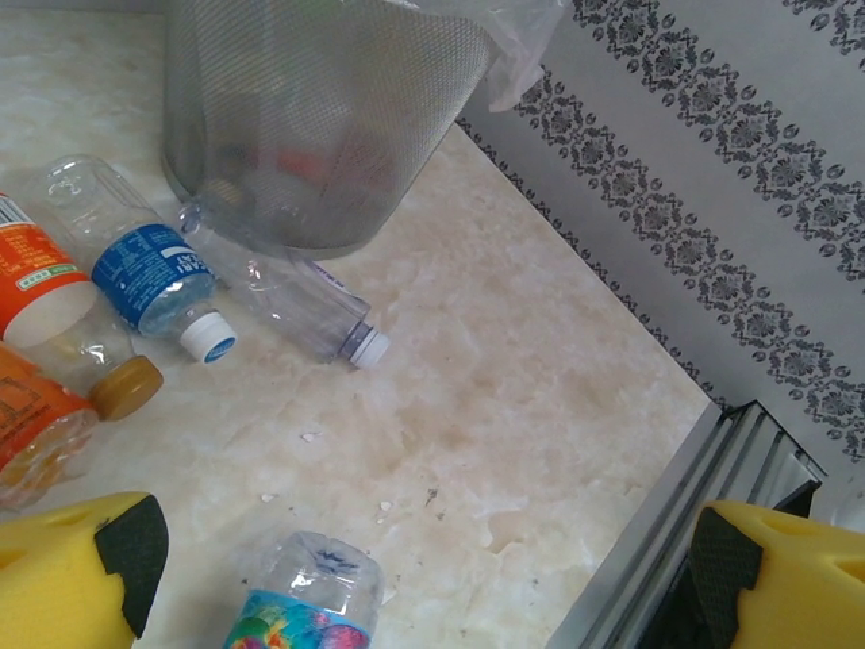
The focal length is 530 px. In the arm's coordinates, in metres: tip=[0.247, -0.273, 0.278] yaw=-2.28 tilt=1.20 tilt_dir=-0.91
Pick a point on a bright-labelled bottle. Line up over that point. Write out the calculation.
Bright-labelled bottle: pixel (316, 598)
Spot straight below the gripper: below the image
Offset right in the image ≈ 0.036 m
Offset up in the image ≈ 0.030 m
Image right, in the arm's axes = (cos(yaw), sin(yaw)) = (cos(-2.28), sin(-2.28)) = (-0.651, -0.759)
Image up, in the arm's axes = (-sin(yaw), cos(yaw)) = (0.759, -0.651)
Move = offset right × image right + offset up × image up = 0.036 × (-0.651, -0.759) + 0.030 × (0.759, -0.651) = (-0.001, -0.047) m
New position = tip + move = (0.247, -0.273) + (-0.001, -0.047) = (0.246, -0.320) m
Length of the move = √((-0.001)² + (-0.047)²) = 0.047 m
Lined up before moving (within 0.02 m)? 0.047 ≥ 0.02, so no
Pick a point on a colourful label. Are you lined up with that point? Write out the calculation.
Colourful label: pixel (149, 257)
Spot straight below the gripper: below the image
Offset right in the image ≈ -0.095 m
Offset up in the image ≈ 0.210 m
Image right, in the arm's axes = (cos(yaw), sin(yaw)) = (cos(-2.28), sin(-2.28)) = (-0.651, -0.759)
Image up, in the arm's axes = (-sin(yaw), cos(yaw)) = (0.759, -0.651)
Move = offset right × image right + offset up × image up = -0.095 × (-0.651, -0.759) + 0.210 × (0.759, -0.651) = (0.221, -0.065) m
New position = tip + move = (0.247, -0.273) + (0.221, -0.065) = (0.468, -0.338) m
Length of the move = √(0.221² + (-0.065)²) = 0.230 m
Lined up (within 0.02 m)? 0.230 ≥ 0.02, so no
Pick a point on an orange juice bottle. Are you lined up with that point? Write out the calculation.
Orange juice bottle: pixel (46, 422)
Spot straight below the gripper: below the image
Offset right in the image ≈ -0.106 m
Offset up in the image ≈ 0.094 m
Image right, in the arm's axes = (cos(yaw), sin(yaw)) = (cos(-2.28), sin(-2.28)) = (-0.651, -0.759)
Image up, in the arm's axes = (-sin(yaw), cos(yaw)) = (0.759, -0.651)
Move = offset right × image right + offset up × image up = -0.106 × (-0.651, -0.759) + 0.094 × (0.759, -0.651) = (0.140, 0.019) m
New position = tip + move = (0.247, -0.273) + (0.140, 0.019) = (0.387, -0.254) m
Length of the move = √(0.140² + 0.019²) = 0.141 m
Lined up (within 0.02 m)? 0.141 ≥ 0.02, so no
